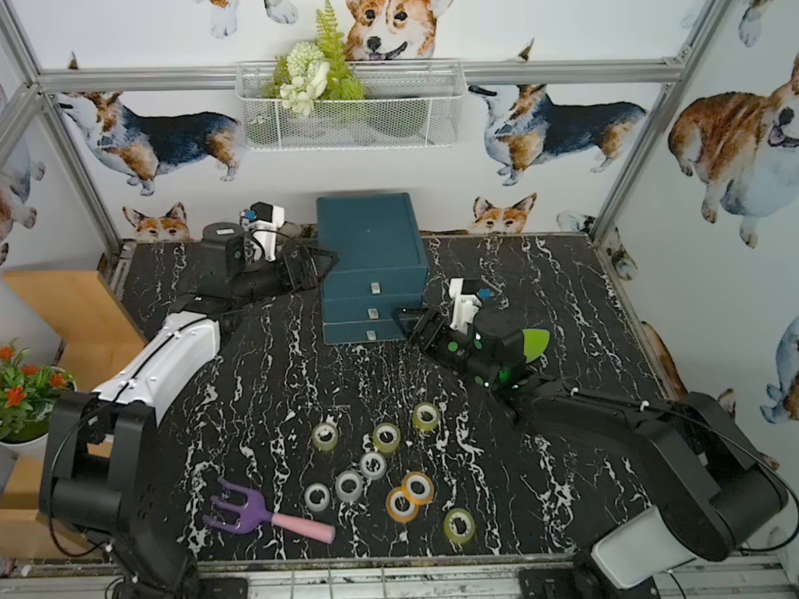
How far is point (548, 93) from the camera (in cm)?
100.9
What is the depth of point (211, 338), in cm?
63.0
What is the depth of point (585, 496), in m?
0.858
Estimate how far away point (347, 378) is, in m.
1.000
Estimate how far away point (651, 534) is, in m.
0.554
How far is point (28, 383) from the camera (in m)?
0.743
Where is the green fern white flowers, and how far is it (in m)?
(309, 73), 0.808 m
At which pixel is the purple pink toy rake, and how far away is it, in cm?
(250, 515), 83.8 cm
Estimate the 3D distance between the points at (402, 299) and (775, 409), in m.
0.604
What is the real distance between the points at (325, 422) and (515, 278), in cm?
55.5
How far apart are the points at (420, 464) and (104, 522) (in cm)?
56.5
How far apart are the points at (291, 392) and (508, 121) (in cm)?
70.0
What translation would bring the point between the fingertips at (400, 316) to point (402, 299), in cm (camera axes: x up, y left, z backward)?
2.7, -1.5, -7.9
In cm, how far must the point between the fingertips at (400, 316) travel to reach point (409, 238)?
15.5
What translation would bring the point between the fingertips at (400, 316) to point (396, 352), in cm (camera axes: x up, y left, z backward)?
-8.3, -1.1, -16.3
